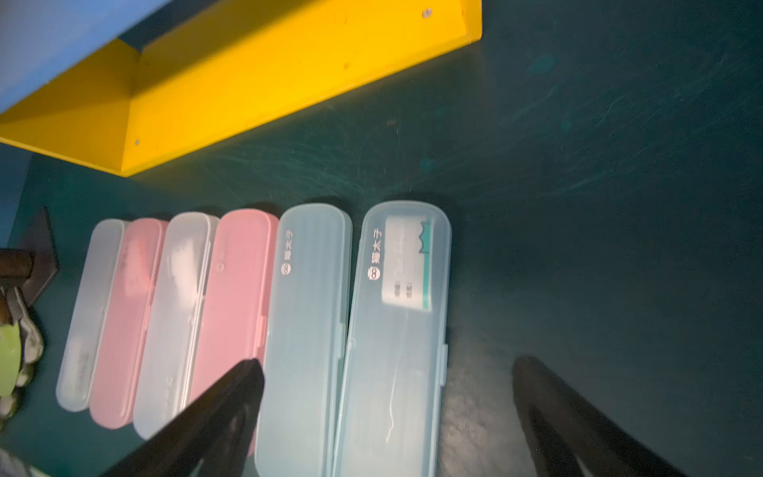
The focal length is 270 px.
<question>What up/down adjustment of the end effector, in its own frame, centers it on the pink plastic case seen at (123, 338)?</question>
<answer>Down 16.4 cm.</answer>
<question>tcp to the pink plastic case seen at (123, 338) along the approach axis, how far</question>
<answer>15.8 cm.</answer>
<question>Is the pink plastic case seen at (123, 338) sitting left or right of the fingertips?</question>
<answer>Left.</answer>
